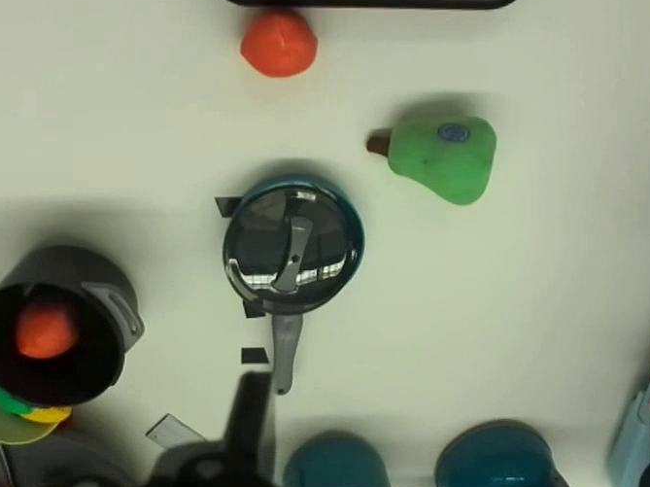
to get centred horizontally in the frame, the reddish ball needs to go right.
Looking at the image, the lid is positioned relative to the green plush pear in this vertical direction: down.
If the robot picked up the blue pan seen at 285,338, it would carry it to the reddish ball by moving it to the left in the frame.
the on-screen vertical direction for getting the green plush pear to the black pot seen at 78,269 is down
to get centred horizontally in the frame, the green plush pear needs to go left.
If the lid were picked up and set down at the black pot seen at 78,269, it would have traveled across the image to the left.
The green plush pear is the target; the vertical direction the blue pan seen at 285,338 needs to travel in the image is up.
